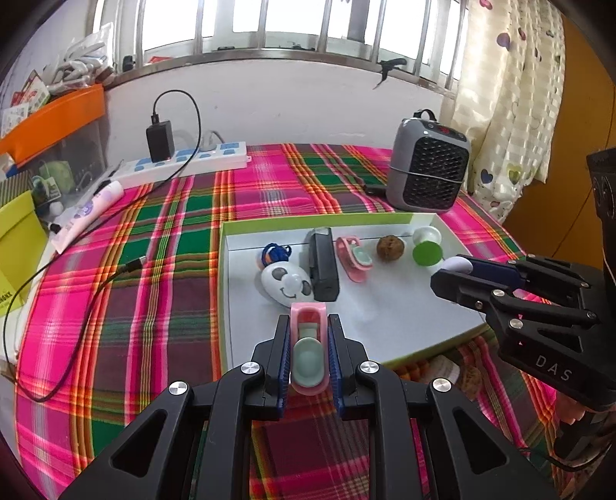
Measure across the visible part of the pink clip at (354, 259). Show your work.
True size ≈ 4.5 cm
Edges: (343, 237), (364, 280)
Size in pixels = √((364 − 343)² + (280 − 237)²) = 48 px
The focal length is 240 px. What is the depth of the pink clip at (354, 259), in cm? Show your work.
Depth = focal length × true size ÷ size in pixels = 240 × 4.5 ÷ 48 = 22.5 cm
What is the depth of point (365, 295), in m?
0.201
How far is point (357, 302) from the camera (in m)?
0.196
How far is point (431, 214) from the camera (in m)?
0.249
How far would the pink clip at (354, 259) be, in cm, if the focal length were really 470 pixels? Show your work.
Depth = focal length × true size ÷ size in pixels = 470 × 4.5 ÷ 48 = 44.1 cm
